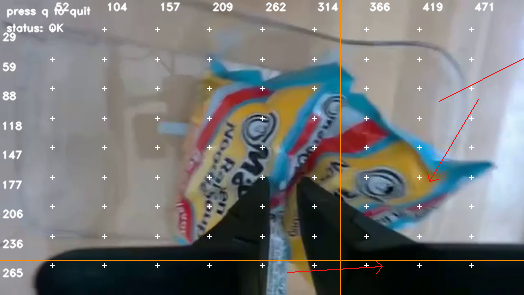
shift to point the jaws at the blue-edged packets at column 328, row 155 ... right 2.6 cm / up 0.1 cm
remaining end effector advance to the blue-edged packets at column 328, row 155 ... 3.7 cm
